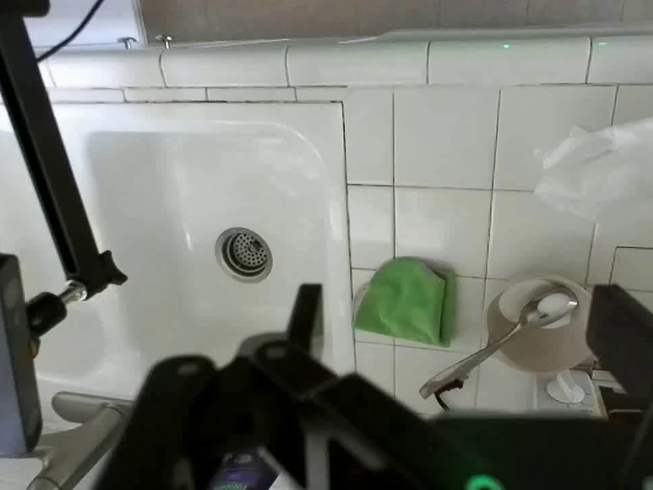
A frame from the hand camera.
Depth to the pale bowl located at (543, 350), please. Approx. 56.0 centimetres
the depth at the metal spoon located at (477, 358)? Approx. 55.5 centimetres
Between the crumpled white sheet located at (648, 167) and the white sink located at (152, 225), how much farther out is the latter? Approx. 42.8 centimetres
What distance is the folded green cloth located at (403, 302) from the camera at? Approx. 61.6 centimetres
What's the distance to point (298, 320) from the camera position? Approx. 13.3 centimetres
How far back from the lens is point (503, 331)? Approx. 56.9 centimetres
